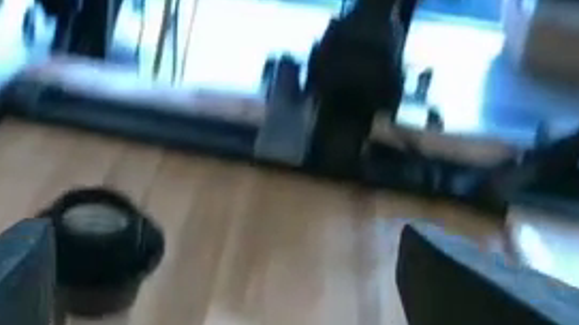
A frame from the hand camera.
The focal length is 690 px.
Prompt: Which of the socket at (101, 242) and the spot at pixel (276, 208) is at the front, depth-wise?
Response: socket at (101, 242)

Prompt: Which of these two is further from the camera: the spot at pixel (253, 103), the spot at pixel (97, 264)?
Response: spot at pixel (253, 103)

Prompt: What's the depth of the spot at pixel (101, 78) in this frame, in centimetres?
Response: 82.6

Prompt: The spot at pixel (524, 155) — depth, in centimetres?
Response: 72.1

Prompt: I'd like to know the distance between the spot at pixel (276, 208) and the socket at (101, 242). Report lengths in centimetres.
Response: 43.6

